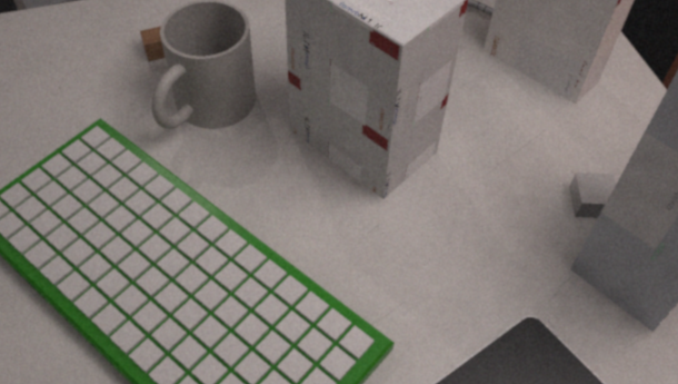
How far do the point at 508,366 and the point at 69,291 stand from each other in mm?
294

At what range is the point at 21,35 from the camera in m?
0.659

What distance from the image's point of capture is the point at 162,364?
454 millimetres

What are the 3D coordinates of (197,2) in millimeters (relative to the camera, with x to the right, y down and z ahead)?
(-113, -151, 571)

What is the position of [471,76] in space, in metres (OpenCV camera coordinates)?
(0.116, -0.101, 0.639)

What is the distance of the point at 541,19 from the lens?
59.1 cm

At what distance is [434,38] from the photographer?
18.03 inches

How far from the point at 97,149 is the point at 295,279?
19.5 centimetres

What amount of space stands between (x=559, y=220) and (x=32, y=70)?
0.463 metres

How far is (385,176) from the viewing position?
21.02 inches

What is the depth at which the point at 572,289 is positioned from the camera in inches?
20.25

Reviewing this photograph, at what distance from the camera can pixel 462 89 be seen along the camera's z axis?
2.062 feet

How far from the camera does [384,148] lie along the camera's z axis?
513mm

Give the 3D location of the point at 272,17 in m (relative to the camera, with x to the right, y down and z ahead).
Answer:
(-0.063, -0.165, 0.681)

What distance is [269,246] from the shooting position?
1.733ft
